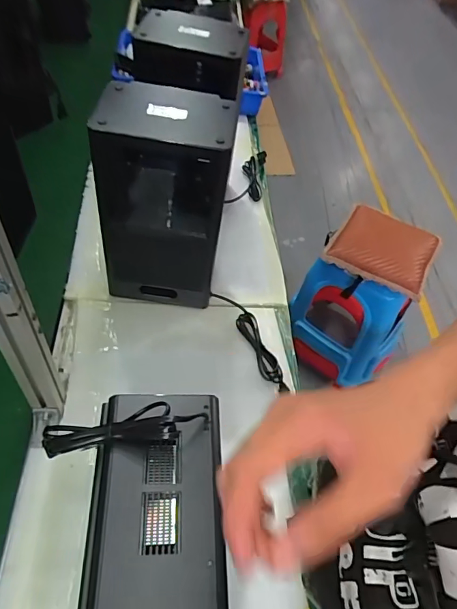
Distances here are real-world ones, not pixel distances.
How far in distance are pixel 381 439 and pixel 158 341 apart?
62.2 cm

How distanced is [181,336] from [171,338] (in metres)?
0.02

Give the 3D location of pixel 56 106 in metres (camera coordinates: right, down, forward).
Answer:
(-0.445, -0.513, 1.152)

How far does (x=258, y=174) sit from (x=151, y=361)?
597 mm

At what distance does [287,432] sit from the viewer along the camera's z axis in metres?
0.23

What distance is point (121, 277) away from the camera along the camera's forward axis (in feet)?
2.64

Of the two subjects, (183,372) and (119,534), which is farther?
(183,372)

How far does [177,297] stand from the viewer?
0.84 m

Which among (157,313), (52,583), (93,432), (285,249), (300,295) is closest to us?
(93,432)

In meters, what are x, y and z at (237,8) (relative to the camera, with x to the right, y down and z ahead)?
(0.037, -1.288, 1.933)

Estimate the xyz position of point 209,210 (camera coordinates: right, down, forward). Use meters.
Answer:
(-0.030, -0.144, 0.679)

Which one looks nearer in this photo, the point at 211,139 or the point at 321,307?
the point at 211,139

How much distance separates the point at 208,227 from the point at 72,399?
1.164 ft

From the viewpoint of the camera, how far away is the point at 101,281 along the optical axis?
862 millimetres

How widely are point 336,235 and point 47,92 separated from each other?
885 mm

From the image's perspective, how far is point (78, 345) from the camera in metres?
0.79

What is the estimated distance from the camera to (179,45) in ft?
2.47

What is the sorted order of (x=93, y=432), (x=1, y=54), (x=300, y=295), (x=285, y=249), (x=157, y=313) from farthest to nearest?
(x=285, y=249)
(x=300, y=295)
(x=1, y=54)
(x=157, y=313)
(x=93, y=432)

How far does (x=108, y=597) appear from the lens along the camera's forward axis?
0.42 meters

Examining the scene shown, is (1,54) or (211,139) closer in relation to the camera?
(211,139)

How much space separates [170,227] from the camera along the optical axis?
70.7 cm

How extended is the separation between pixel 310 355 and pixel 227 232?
2.240 ft

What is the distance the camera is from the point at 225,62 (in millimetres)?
778
